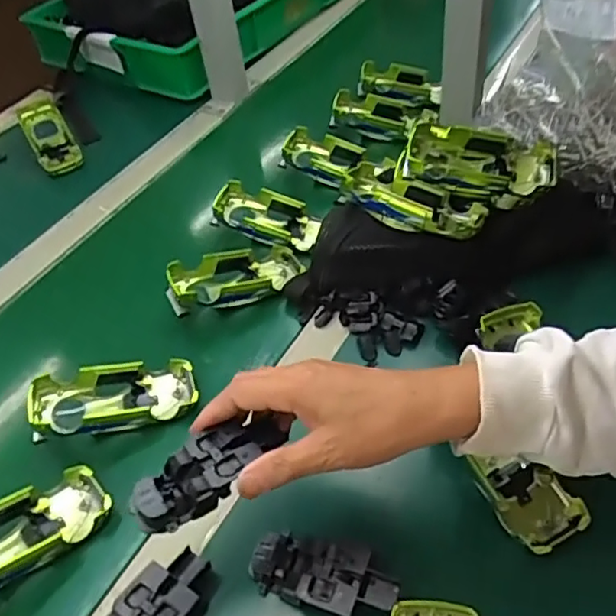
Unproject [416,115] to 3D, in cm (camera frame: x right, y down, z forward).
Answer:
(14.7, -26.3, 82.9)

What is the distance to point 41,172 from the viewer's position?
0.802m

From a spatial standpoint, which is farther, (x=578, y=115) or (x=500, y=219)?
(x=578, y=115)

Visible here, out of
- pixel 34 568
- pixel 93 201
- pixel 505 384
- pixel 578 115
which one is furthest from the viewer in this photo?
pixel 93 201

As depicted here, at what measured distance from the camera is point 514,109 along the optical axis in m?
0.690

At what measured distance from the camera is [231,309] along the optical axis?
59.9cm

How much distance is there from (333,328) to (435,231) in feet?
0.417

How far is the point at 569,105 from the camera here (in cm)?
63.9

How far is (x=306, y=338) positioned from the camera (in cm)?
56.2

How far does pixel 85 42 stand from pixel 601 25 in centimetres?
72.9

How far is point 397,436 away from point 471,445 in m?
0.048

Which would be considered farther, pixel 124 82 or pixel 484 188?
pixel 124 82

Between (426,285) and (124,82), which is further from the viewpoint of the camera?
(124,82)

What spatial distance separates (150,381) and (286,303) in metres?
0.151

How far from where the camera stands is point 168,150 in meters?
0.841

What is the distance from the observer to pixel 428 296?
55.1 cm

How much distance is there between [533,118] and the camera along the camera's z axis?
0.671 metres

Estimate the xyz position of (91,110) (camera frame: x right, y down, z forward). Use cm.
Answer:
(-35.9, -32.8, 100.8)

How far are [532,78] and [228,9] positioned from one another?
408mm

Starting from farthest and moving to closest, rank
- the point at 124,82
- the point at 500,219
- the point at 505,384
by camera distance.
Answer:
the point at 124,82 → the point at 500,219 → the point at 505,384

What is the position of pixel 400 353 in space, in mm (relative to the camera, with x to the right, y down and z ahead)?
(82, 40, 538)

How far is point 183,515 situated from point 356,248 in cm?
29.6

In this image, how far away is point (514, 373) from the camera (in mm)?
355
